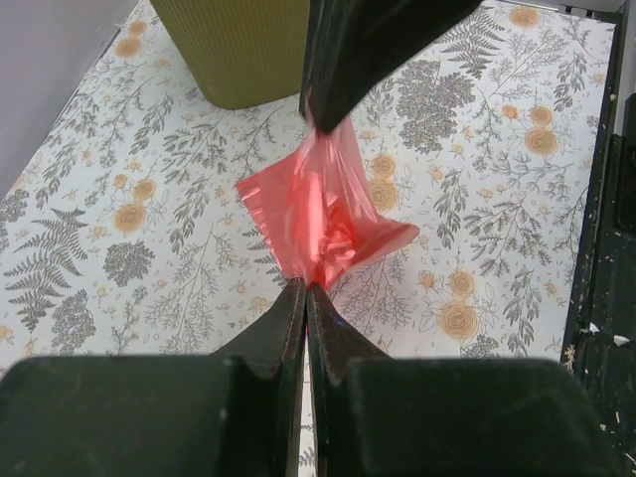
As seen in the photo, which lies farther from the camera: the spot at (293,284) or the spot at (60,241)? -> the spot at (60,241)
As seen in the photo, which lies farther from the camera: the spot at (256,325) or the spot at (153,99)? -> the spot at (153,99)
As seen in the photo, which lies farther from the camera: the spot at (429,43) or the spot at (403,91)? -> the spot at (403,91)
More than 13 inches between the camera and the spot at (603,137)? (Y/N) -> Y
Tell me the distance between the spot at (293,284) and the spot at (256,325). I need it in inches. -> 1.6 inches
